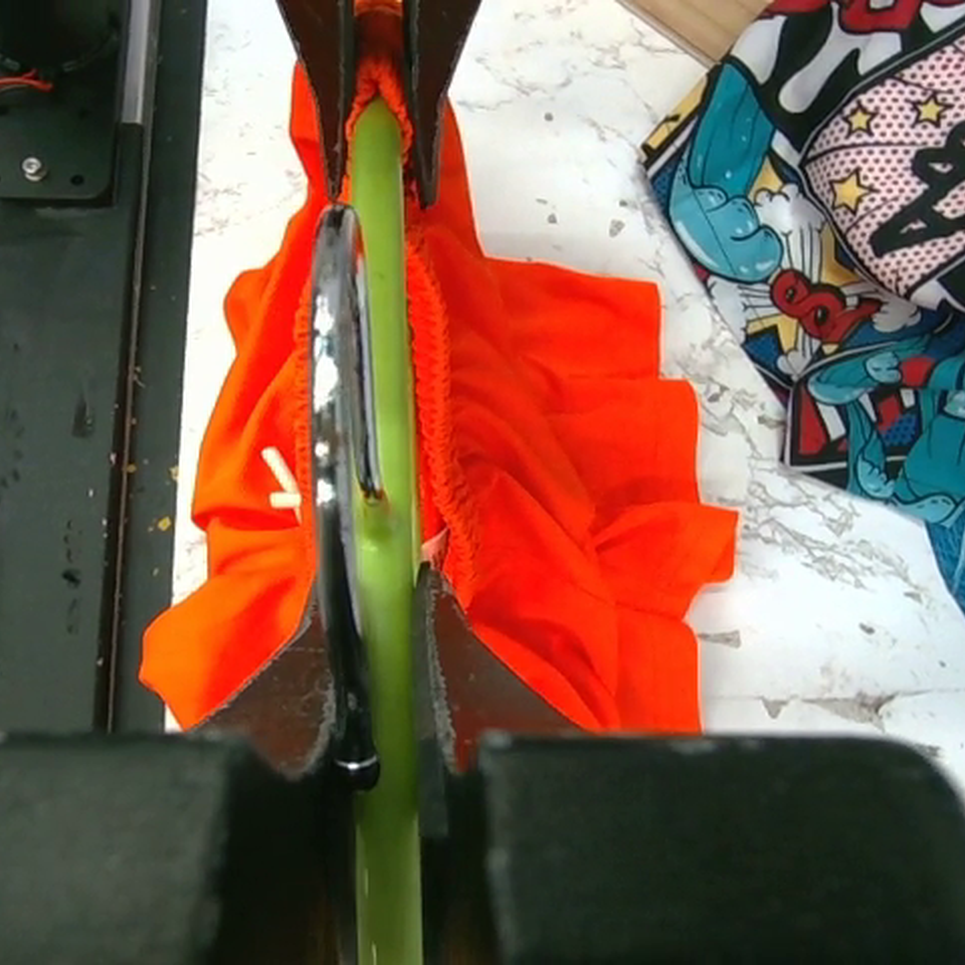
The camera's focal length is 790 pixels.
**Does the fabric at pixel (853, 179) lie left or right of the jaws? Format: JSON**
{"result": "right"}

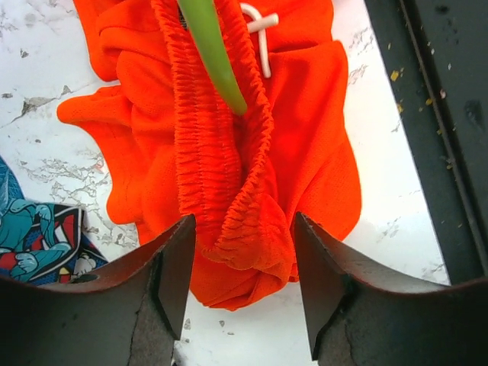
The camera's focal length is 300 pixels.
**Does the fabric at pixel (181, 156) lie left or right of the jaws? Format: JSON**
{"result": "left"}

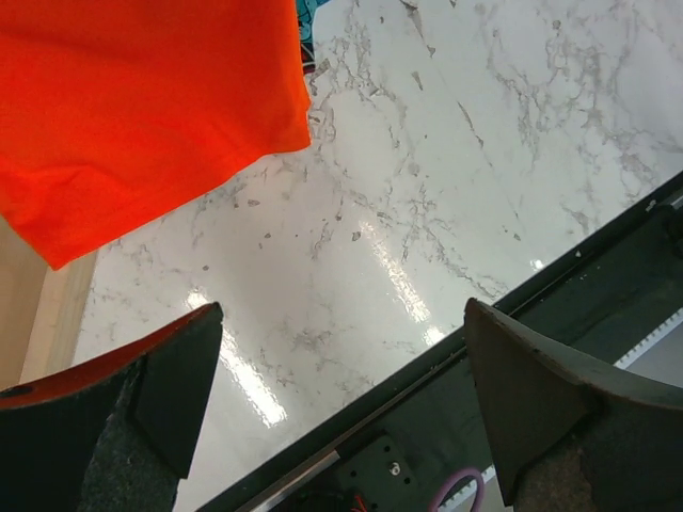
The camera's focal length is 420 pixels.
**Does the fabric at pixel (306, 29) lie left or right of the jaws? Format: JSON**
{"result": "left"}

